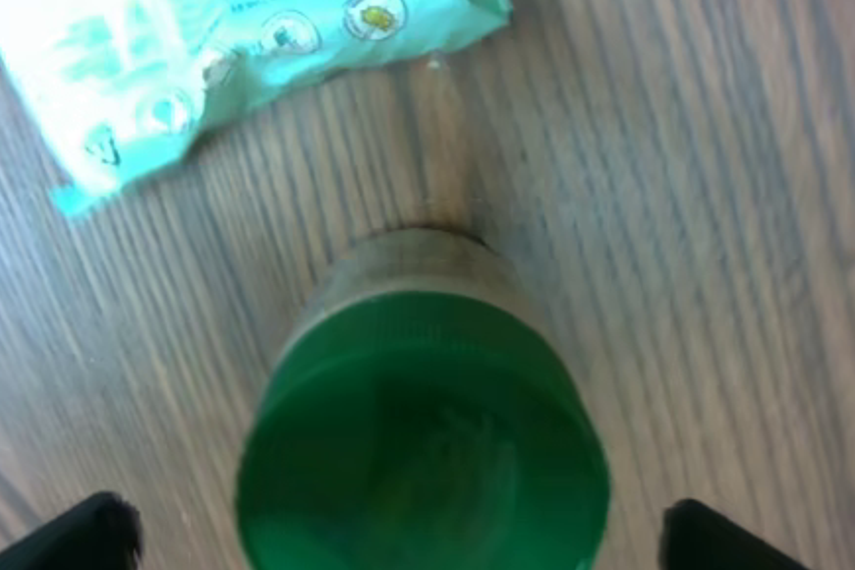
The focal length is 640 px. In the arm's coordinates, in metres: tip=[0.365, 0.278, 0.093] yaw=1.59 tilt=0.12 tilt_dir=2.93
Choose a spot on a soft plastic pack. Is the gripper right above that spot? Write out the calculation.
Soft plastic pack: pixel (154, 36)
Going straight down, the gripper lands at: (410, 482)
Gap right in the picture: about -0.057 m
Gap up in the picture: about 0.074 m
Picture right, in the arm's axes = (cos(yaw), sin(yaw)) = (cos(1.59), sin(1.59)) = (-0.019, 1.000)
Picture up, in the arm's axes = (-sin(yaw), cos(yaw)) = (-1.000, -0.019)
Move = gap right * picture right + gap up * picture up = -0.057 * (-0.019, 1.000) + 0.074 * (-1.000, -0.019) = (-0.073, -0.058) m
Target = tip + move = (0.365, 0.278) + (-0.073, -0.058) = (0.292, 0.220) m
Distance to move = sqrt((-0.073)^2 + (-0.058)^2) = 0.093 m
Lined up (within 0.02 m)? 0.093 >= 0.02, so no
